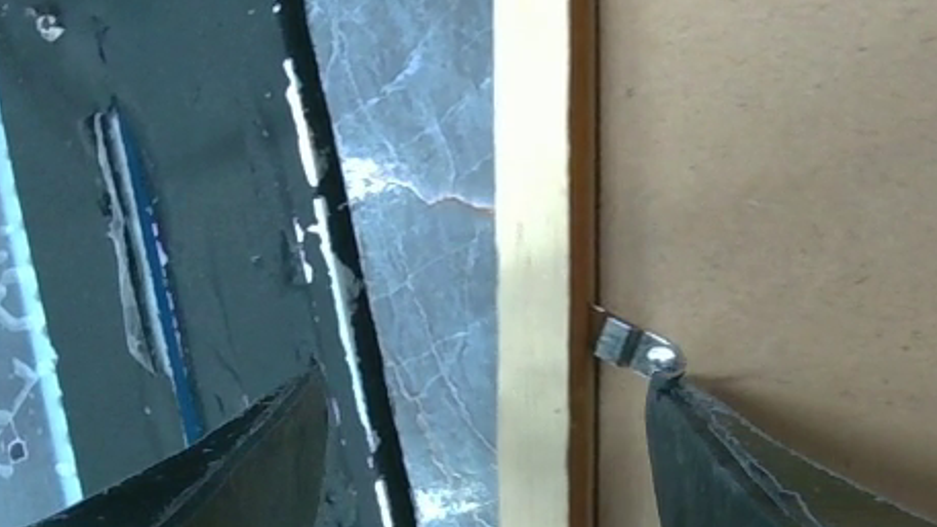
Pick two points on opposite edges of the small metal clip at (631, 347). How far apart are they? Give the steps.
Real span ≈ 1.6 cm
Edges: (598, 333), (683, 371)
Apparent span = √((683 − 598)² + (371 − 333)²) = 93 px
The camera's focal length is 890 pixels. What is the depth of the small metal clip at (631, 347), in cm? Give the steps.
Depth = focal length × real span / apparent span = 890 × 1.6 / 93 = 15.3 cm
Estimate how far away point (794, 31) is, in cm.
14.3
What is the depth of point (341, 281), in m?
0.204
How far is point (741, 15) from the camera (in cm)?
14.7
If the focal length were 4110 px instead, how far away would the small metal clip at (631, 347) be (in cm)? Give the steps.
Depth = focal length × real span / apparent span = 4110 × 1.6 / 93 = 70.7 cm
